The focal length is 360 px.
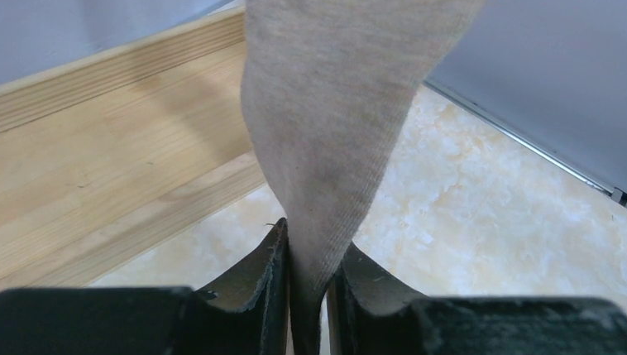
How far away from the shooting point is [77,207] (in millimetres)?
363

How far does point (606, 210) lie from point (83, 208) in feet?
1.96

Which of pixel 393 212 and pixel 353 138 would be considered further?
pixel 393 212

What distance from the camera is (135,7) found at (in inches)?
19.77

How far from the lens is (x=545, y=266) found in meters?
0.39

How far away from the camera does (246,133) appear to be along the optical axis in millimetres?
438

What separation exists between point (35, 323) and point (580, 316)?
1.96 inches

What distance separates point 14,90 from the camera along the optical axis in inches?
14.98

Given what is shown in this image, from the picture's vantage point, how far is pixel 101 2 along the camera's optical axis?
0.46 m

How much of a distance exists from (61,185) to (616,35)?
64.1 centimetres

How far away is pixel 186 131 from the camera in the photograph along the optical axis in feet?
1.41

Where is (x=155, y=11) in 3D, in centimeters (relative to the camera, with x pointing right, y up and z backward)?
(-23.7, 24.9, -52.9)

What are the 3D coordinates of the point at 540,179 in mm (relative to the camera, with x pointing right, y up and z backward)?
(286, -2, -451)

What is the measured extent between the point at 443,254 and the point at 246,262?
1.093 ft

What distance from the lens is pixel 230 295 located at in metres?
0.07

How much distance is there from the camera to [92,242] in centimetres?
29.9

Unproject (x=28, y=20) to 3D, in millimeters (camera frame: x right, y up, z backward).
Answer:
(-336, 185, -413)

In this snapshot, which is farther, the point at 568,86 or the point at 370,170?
the point at 568,86

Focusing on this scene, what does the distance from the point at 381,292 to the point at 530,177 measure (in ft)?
1.50

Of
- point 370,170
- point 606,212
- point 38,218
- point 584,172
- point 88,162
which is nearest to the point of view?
point 370,170

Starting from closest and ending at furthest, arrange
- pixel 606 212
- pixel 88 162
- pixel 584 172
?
pixel 88 162
pixel 606 212
pixel 584 172

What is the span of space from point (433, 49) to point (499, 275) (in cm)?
35.2
